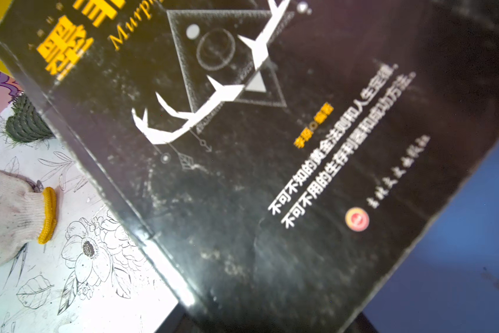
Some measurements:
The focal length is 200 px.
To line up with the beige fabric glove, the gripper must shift left.
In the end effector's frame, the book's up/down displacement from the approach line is 2.6 in up.
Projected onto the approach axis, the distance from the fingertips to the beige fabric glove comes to 6.8 in.
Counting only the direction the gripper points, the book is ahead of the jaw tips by 0.3 in.
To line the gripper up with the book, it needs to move 0.2 in right.
